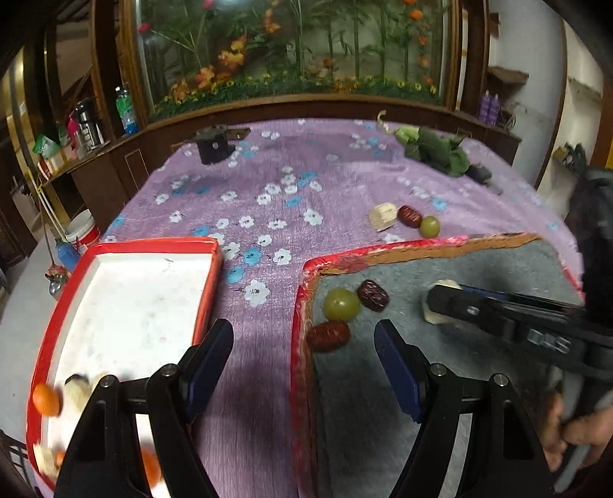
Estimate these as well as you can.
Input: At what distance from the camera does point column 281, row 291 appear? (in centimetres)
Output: 19.9 centimeters.
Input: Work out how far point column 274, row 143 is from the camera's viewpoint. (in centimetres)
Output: 43.4 centimeters.
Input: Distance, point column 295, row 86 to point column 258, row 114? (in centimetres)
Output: 25.1 centimeters.
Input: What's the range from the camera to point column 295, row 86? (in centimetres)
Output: 97.1 centimeters.
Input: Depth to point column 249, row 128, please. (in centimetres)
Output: 51.2 centimeters.
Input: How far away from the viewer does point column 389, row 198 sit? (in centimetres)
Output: 28.3 centimeters.
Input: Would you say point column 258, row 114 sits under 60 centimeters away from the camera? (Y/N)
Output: N.
